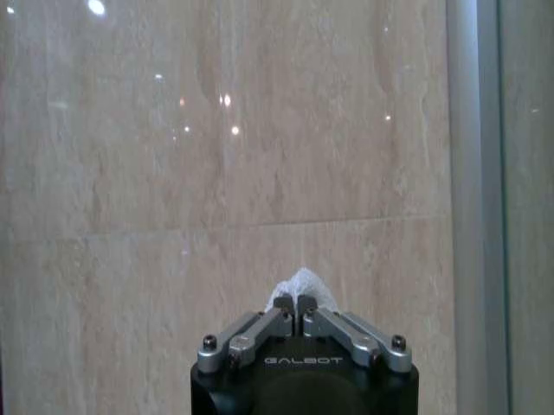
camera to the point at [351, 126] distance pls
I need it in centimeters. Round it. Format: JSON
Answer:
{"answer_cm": 32}
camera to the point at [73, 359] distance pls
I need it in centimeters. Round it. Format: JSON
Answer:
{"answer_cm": 31}
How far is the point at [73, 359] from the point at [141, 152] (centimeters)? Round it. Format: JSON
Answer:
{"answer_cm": 19}
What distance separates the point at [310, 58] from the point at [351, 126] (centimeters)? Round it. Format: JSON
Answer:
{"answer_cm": 8}
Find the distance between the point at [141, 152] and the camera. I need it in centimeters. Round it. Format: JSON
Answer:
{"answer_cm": 31}
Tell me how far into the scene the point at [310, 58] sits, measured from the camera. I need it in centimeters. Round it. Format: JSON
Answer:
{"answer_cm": 32}
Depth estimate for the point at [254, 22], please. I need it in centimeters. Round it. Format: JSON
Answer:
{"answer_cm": 32}
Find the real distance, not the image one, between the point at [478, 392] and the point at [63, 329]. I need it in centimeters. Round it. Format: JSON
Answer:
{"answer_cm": 46}
